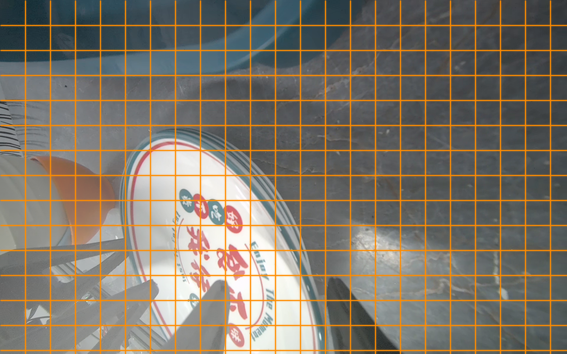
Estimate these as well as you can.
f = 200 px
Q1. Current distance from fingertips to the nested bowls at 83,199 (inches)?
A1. roughly 10.2 inches

